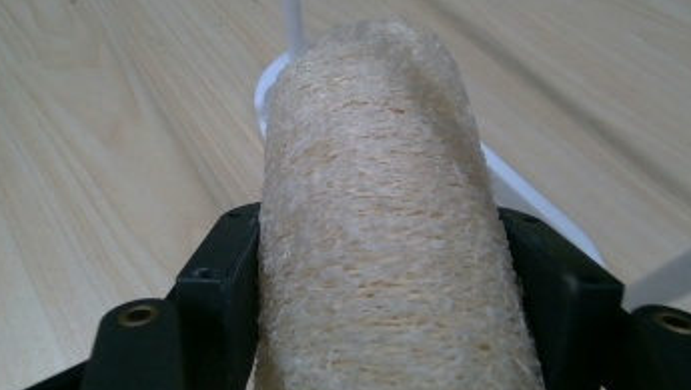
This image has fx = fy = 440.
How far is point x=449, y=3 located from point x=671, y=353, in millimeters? 225
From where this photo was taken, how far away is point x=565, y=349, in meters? 0.068
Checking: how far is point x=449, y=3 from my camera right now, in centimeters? 24.4
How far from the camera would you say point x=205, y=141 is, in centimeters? 19.5
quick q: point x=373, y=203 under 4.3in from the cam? yes
